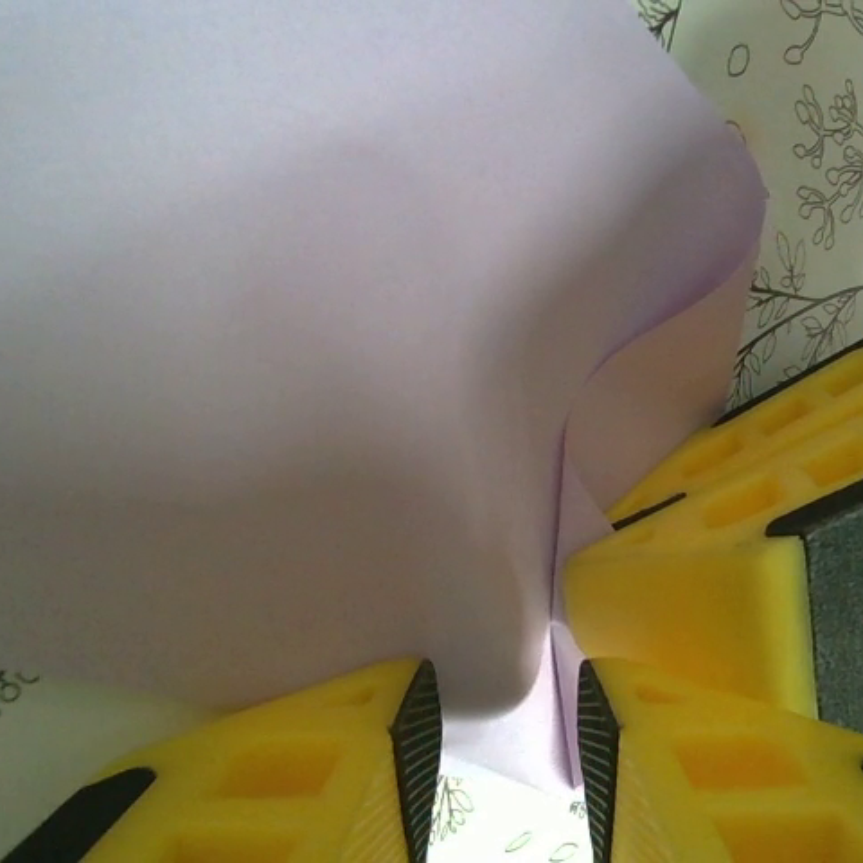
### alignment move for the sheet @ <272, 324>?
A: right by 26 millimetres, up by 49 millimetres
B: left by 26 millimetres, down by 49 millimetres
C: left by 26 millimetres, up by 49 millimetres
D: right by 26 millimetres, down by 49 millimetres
C

